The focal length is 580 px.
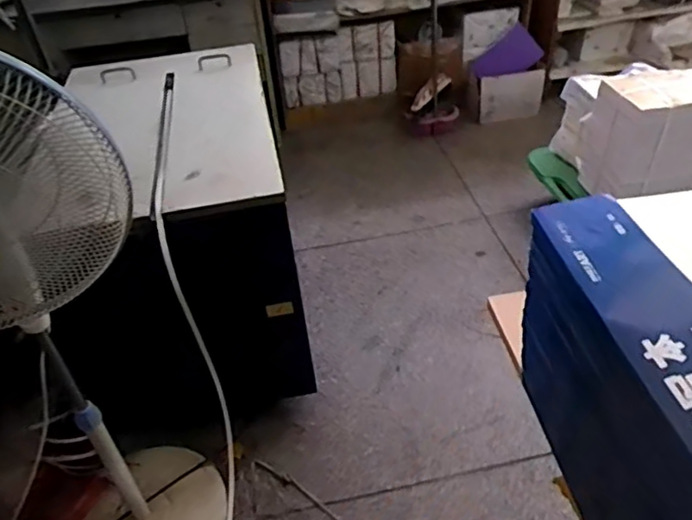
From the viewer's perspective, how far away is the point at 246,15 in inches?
84.16

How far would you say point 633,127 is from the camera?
5.224 ft

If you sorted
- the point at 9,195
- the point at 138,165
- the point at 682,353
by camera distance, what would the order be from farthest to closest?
the point at 138,165
the point at 9,195
the point at 682,353

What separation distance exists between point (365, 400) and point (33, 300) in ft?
3.090

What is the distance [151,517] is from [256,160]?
2.740 ft

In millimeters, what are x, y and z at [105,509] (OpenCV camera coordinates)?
(-546, 566, 1323)

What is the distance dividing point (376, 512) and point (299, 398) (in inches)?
13.90

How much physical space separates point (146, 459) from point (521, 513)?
0.871 metres

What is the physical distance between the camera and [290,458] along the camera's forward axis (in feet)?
4.718

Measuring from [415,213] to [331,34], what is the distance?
2.709ft

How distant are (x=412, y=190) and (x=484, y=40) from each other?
0.828m

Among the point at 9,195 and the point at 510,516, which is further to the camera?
the point at 510,516

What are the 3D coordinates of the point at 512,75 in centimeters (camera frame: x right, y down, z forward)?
(69.1, -76.6, 242.0)

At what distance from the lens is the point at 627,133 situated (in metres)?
1.611

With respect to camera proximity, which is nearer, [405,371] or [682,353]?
[682,353]

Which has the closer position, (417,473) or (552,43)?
(417,473)

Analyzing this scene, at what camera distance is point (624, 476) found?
1.364ft

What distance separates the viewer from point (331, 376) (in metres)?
1.594

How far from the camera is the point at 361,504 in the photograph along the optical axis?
52.62 inches

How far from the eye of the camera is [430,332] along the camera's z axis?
1.676 metres

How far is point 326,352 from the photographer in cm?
163.1

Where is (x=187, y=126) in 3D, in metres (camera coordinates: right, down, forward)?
(-0.374, -0.315, 1.374)

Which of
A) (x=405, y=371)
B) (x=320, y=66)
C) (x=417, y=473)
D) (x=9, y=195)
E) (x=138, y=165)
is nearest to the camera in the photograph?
(x=9, y=195)
